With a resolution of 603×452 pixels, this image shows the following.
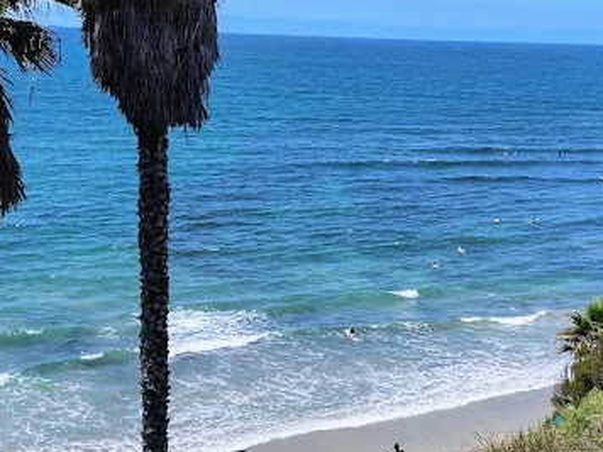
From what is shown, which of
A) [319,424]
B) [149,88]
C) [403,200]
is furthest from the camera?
[403,200]

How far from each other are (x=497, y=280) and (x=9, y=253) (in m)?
21.2

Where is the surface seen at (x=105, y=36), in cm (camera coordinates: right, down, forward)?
(-194, -189, 1099)

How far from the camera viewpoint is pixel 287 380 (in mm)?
31684

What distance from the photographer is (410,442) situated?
26453 mm

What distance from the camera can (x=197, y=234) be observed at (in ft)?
167

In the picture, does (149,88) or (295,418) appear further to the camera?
(295,418)

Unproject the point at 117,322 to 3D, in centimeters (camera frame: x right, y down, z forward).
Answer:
(-636, 341, 3760)

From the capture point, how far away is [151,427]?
11.5 metres

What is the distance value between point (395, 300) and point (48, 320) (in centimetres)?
1269

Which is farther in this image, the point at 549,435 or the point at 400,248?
the point at 400,248

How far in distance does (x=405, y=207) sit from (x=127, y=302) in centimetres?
2194

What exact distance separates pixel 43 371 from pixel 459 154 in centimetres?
5206

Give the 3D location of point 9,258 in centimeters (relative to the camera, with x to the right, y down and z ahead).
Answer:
(-1235, 143, 4649)

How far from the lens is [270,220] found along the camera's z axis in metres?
53.7

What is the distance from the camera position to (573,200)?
6141 centimetres

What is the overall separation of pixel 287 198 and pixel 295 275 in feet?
54.0

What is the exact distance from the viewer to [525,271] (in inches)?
1779

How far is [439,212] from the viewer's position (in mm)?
57073

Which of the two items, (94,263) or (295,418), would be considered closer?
(295,418)

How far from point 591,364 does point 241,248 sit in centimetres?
2635

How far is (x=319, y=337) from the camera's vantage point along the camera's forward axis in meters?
35.8

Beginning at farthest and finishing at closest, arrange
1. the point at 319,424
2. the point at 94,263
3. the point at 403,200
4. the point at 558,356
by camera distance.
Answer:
the point at 403,200 > the point at 94,263 > the point at 558,356 > the point at 319,424
